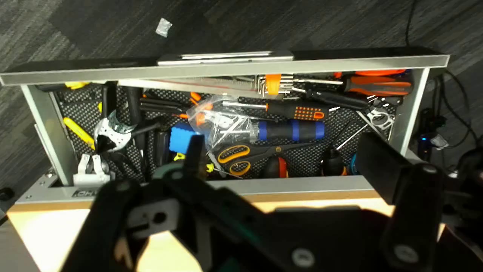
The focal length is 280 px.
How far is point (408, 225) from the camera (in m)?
0.079
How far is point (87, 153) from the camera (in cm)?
52.4
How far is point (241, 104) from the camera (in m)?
0.474
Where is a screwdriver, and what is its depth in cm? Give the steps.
Position in the image: (309, 110)
Opposite edges: (222, 103), (327, 112)
Size in pixels = √((327 − 222)² + (112 − 103)²) = 105 px
True size ≈ 18.1 cm
Depth = focal length × true size ÷ size in pixels = 280 × 18.1 ÷ 105 = 48.3 cm
